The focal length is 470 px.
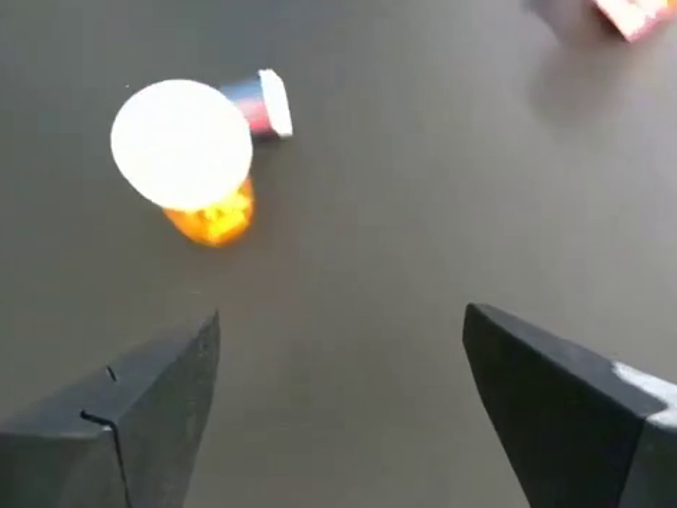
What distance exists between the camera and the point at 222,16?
0.823 ft

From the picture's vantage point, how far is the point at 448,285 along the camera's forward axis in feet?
0.719

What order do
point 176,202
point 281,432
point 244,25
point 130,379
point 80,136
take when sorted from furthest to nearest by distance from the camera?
point 244,25, point 80,136, point 281,432, point 176,202, point 130,379

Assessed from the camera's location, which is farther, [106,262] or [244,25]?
[244,25]

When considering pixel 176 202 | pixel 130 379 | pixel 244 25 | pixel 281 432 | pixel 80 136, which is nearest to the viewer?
pixel 130 379

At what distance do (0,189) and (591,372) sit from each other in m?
0.253

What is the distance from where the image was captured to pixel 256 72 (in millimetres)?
243

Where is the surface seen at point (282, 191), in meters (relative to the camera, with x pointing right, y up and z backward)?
(-0.027, 0.031, -0.226)

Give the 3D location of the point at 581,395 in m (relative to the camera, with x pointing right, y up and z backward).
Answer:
(0.036, -0.021, -0.071)

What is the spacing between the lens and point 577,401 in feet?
0.234

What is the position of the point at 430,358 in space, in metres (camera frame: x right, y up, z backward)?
(0.040, -0.046, -0.209)

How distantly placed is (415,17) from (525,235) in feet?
0.440

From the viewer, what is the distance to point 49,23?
0.242m

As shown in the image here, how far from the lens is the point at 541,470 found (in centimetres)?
8.1

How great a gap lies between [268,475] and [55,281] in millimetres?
129

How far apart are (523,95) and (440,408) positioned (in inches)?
6.55

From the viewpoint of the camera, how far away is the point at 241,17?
252 mm

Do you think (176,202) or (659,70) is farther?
(659,70)

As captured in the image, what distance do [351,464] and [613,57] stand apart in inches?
9.90

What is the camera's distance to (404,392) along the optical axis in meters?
0.204

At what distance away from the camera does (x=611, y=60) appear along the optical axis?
0.855 feet

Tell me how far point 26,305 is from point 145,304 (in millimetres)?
54
